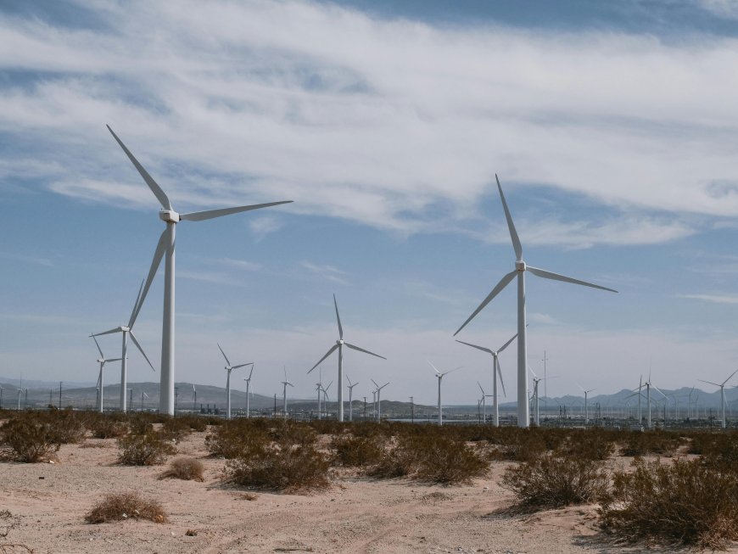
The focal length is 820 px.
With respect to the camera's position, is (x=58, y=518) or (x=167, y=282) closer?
(x=58, y=518)

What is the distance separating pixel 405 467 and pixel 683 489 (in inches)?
472

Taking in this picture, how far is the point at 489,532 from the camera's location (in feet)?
52.8

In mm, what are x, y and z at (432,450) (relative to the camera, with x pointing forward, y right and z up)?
(24812, 1917, -5249)

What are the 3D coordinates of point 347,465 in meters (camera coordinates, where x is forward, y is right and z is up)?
(26.83, -0.71, -6.18)

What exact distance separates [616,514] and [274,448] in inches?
465

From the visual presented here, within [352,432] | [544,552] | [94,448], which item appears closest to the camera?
[544,552]

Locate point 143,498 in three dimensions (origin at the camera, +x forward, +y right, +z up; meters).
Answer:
(18.77, -5.17, -5.08)

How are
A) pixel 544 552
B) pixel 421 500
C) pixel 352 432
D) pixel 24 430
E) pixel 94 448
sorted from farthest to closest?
pixel 352 432 > pixel 94 448 > pixel 24 430 > pixel 421 500 > pixel 544 552

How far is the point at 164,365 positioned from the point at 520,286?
24.8 metres

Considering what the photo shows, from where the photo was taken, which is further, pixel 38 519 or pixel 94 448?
pixel 94 448

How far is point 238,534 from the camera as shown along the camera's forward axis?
599 inches

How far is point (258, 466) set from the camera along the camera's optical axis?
862 inches

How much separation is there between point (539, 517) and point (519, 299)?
3913 cm

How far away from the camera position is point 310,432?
103 ft

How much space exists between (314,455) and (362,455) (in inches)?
171

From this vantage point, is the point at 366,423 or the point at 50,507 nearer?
the point at 50,507

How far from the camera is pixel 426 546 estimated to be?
1478 centimetres

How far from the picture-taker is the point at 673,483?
14.3 metres

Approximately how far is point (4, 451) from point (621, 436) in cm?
2905

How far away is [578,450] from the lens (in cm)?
3050

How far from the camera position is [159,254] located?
49406 millimetres

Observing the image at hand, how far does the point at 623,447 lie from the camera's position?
38.8 m
